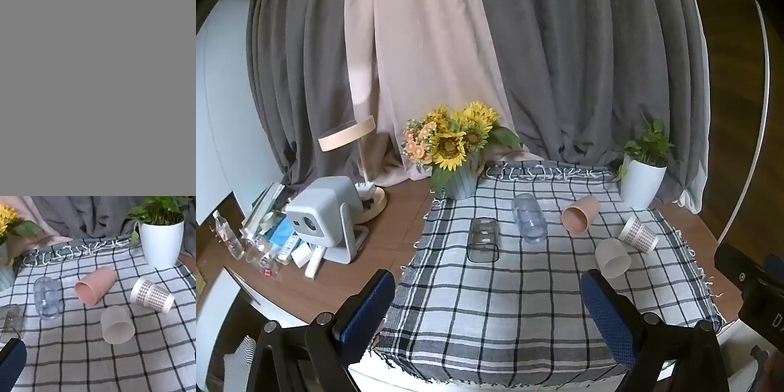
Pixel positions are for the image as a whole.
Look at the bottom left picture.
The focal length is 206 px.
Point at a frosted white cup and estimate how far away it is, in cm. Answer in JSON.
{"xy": [116, 325], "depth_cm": 42.1}
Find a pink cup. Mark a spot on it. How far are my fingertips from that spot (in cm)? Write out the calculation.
Where the fingertips would meet: pixel (112, 336), depth ≈ 12.9 cm
Pink cup: pixel (95, 284), depth ≈ 52.4 cm
Forward = object depth − fingertip depth = 52.4 − 12.9 = 39.5 cm
Right of the fingertips ≈ -4.0 cm
Down from the fingertips ≈ -2.6 cm
Straight-line distance = √(forward² + right² + down²) = √(39.5² + (-4.0)² + (-2.6)²) = 39.8 cm
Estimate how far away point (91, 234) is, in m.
0.76
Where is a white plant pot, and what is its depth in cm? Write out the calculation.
Location: (161, 246)
Edges: (142, 246), (181, 245)
Size in the image = √((181 − 142)² + (246 − 245)²) = 39 px
Real size ≈ 12.1 cm
Depth = focal length × real size ÷ size in the image = 206 × 12.1 ÷ 39 = 63.9 cm
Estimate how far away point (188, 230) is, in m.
0.66
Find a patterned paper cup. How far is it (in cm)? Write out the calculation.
Location: (151, 295)
Edges: (132, 288), (171, 306)
Size in the image = √((171 − 132)² + (306 − 288)²) = 43 px
Real size ≈ 10.3 cm
Depth = focal length × real size ÷ size in the image = 206 × 10.3 ÷ 43 = 49.3 cm
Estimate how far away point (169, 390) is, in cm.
33.6
